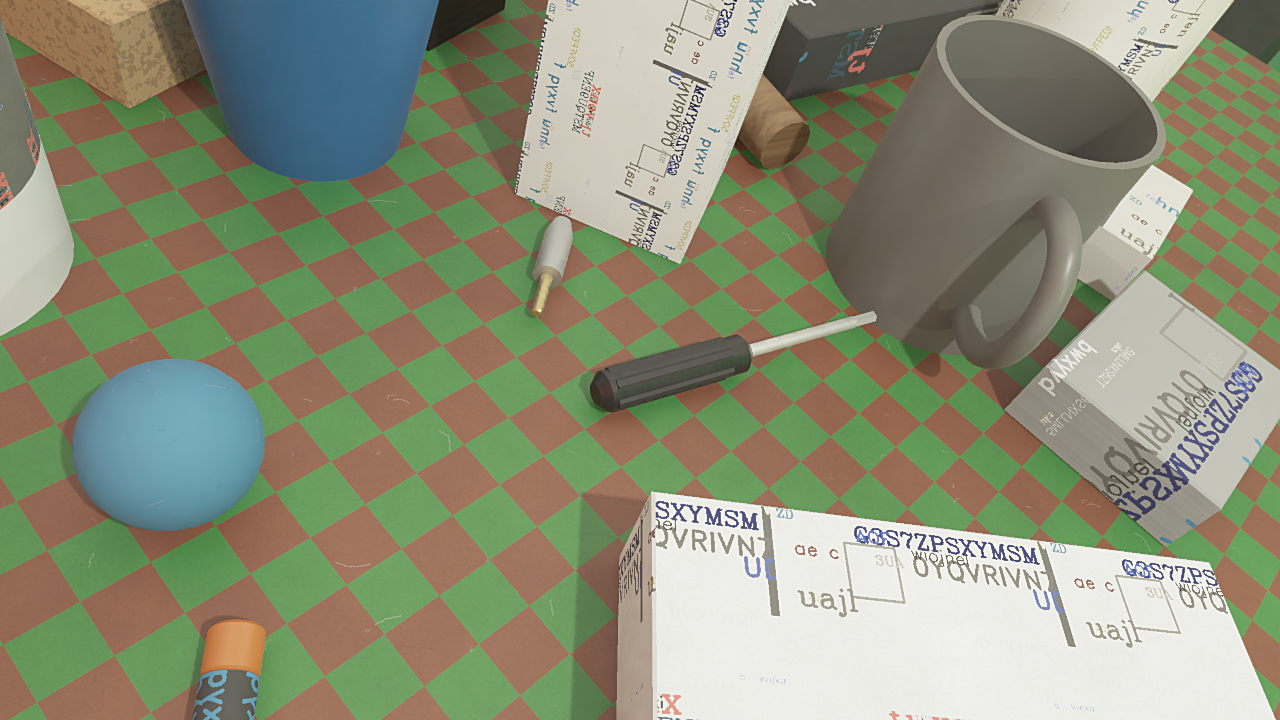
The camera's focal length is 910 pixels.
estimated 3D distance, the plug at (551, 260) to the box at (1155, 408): 21.5 centimetres
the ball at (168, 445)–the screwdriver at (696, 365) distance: 15.5 centimetres
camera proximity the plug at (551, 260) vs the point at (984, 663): the point at (984, 663)
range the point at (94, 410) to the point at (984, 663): 22.1 centimetres
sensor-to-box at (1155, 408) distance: 31.4 centimetres
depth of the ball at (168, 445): 20.8 centimetres
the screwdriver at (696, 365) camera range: 29.6 centimetres
